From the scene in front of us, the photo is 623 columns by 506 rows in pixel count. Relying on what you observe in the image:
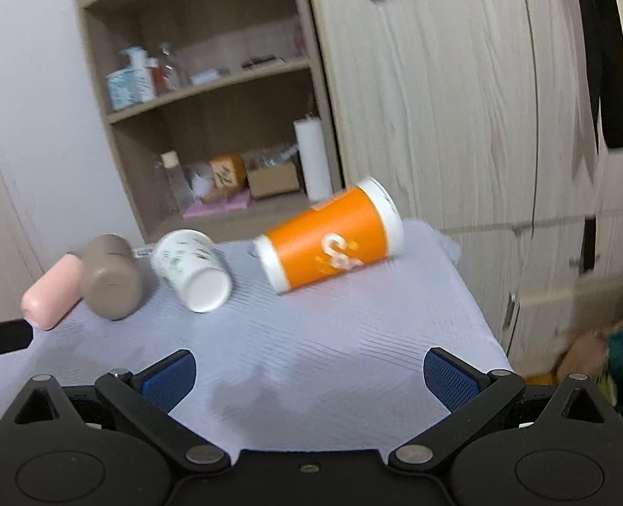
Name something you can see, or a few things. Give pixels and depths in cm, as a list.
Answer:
- cloth-covered table (361, 347): 27.3 cm

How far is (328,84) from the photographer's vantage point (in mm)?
571

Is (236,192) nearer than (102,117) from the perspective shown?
No

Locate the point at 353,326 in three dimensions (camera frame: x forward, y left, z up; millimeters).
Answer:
(296, -35, -62)

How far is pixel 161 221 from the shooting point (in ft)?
2.84

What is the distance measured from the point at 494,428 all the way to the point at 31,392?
4.48 inches

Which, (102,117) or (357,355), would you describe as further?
(102,117)

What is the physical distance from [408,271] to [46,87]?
4.462 feet

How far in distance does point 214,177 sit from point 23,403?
0.91m

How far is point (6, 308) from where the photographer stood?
3.377ft

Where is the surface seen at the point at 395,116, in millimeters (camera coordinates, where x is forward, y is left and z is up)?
(574, -146, 238)

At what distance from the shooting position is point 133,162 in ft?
2.48

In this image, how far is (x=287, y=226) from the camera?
0.34 metres

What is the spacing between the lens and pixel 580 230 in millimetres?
640

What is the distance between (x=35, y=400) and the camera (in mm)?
63

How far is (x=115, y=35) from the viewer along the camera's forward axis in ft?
2.15

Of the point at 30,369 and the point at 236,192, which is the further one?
the point at 236,192

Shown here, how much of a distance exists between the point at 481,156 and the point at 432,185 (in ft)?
0.37
